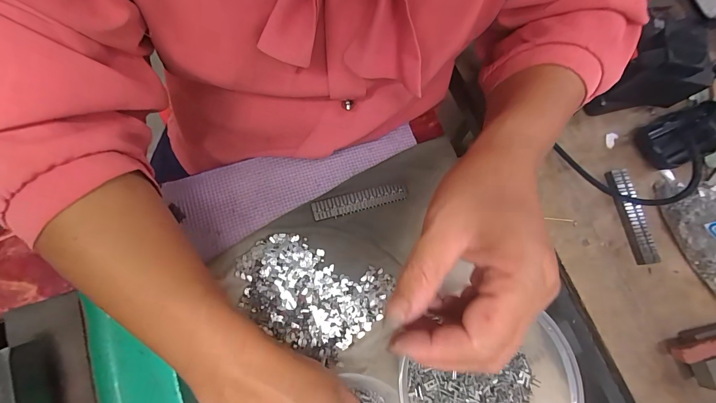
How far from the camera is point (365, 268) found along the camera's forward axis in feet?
1.06

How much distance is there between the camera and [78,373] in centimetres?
22.4

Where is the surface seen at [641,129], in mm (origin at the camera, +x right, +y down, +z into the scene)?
(320, -81, 367)

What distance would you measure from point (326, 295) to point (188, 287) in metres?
0.14

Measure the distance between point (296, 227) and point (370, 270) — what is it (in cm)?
8.5

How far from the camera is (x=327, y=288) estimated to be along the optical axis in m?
0.31

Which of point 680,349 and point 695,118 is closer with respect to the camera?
point 680,349

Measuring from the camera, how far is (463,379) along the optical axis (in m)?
0.26

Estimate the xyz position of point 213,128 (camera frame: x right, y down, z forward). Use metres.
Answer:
(-0.160, -0.080, 0.359)

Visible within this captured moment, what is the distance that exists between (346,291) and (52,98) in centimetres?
25.1

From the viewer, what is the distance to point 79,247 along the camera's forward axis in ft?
0.59

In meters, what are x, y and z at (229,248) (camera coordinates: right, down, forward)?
(-0.122, 0.045, 0.310)

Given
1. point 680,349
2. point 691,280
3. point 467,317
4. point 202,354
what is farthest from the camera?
point 691,280

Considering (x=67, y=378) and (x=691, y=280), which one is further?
(x=691, y=280)

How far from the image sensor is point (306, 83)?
25.6 cm

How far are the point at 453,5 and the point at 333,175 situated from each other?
19.2cm

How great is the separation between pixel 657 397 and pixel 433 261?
1.027ft

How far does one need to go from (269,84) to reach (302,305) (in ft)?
0.64

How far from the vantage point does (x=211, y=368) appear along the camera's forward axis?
182 millimetres

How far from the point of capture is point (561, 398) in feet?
0.84

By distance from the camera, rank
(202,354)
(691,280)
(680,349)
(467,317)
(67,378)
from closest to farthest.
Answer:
(467,317), (202,354), (67,378), (680,349), (691,280)

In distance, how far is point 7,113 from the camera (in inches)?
6.76

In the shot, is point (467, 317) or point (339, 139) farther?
point (339, 139)
